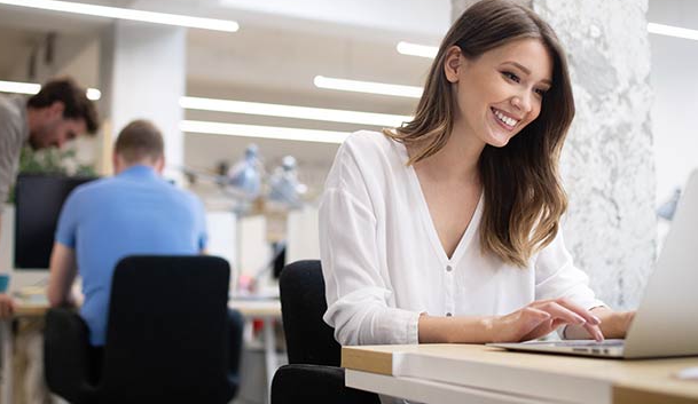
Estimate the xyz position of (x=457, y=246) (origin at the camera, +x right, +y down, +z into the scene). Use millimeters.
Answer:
(170, 70, 1393)

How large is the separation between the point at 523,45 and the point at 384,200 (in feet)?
1.08

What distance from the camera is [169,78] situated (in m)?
7.10

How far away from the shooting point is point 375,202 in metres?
1.34

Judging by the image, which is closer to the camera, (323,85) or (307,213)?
(307,213)

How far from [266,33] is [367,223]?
8387 mm

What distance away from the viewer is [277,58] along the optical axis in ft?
34.7

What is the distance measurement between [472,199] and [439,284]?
182mm

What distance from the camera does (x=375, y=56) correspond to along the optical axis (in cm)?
1032

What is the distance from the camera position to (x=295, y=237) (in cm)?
404

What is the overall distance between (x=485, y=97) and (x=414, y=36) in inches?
256

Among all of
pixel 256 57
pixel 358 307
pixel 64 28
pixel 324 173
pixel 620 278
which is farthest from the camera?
pixel 324 173

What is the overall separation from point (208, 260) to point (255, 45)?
7809 mm

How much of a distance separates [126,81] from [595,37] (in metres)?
5.59

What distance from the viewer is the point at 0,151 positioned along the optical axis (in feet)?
9.28

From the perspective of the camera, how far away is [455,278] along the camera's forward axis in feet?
4.51

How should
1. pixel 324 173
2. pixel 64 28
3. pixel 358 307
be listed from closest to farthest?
pixel 358 307, pixel 64 28, pixel 324 173

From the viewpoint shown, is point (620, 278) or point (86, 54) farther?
point (86, 54)

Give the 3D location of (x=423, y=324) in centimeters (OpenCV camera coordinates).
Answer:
(10, 16, 116)

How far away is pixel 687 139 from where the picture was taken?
2.08m

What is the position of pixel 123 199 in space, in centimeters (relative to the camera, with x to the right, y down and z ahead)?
(-69, -1, 273)

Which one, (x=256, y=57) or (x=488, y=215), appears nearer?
(x=488, y=215)

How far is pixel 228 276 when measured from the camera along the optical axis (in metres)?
2.54
